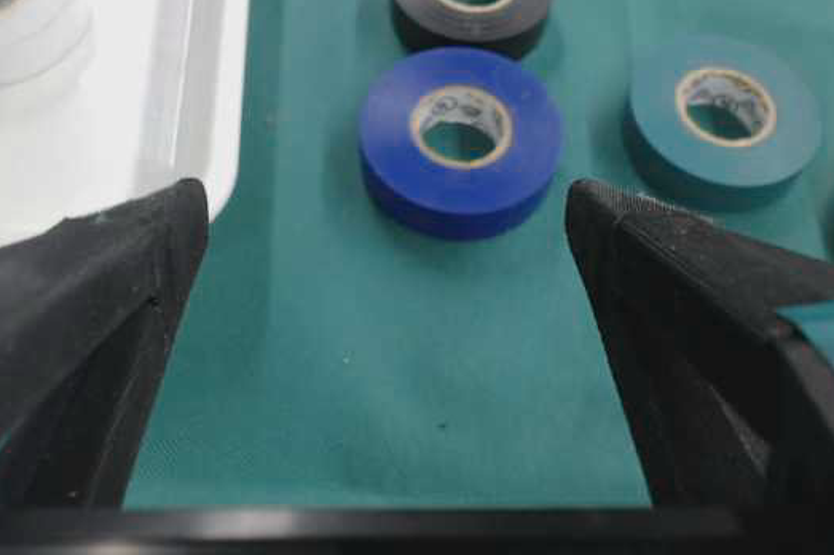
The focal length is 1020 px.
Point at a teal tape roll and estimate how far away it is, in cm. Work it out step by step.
Position in the image: (724, 128)
Edges: (629, 111), (820, 136)
Size in pixels = √((820 - 629)² + (136 - 111)²) = 193 px
Physical size ≈ 7.0 cm
Distance from the camera = focal length × physical size / size in pixels = 1020 × 7.0 / 193 = 37.0 cm
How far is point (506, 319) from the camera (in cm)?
34.2
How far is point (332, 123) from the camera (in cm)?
38.6
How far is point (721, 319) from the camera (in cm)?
10.9
